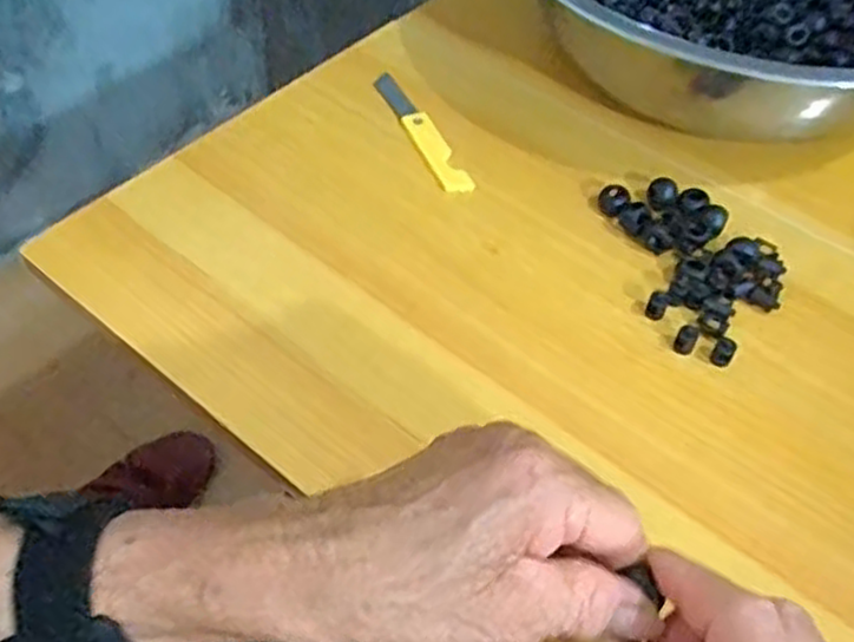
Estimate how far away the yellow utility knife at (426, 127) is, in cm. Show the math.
Edges: (381, 73), (463, 193)
Real size across the view ≈ 8.8 cm
Size in the image = sqrt((463 - 381)^2 + (193 - 73)^2) = 145 px
Focal length ≈ 850 px
Depth = focal length * real size / size in the image = 850 * 8.8 / 145 = 51.6 cm
